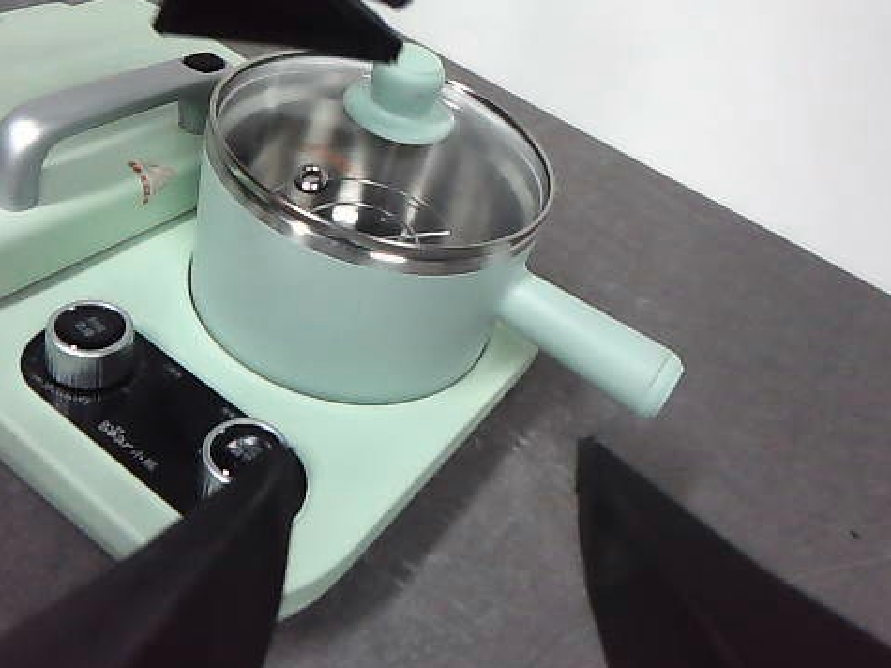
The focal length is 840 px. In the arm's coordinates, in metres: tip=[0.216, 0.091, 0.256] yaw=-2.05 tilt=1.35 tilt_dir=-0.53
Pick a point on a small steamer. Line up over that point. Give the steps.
Small steamer: pixel (347, 289)
Spot straight below the gripper: below the picture
Error right in the picture ≈ -0.010 m
Error up in the picture ≈ 0.184 m
Picture right, in the arm's axes = (cos(yaw), sin(yaw)) = (cos(-2.05), sin(-2.05)) = (-0.461, -0.887)
Picture up, in the arm's axes = (-sin(yaw), cos(yaw)) = (0.887, -0.461)
Move = error right × picture right + error up × picture up = -0.010 × (-0.461, -0.887) + 0.184 × (0.887, -0.461) = (0.168, -0.076) m
Goal = tip + move = (0.216, 0.091) + (0.168, -0.076) = (0.384, 0.015) m
Length of the move = √(0.168² + (-0.076)²) = 0.184 m
Lined up to begin with (within 0.02 m)? 0.184 ≥ 0.02, so no
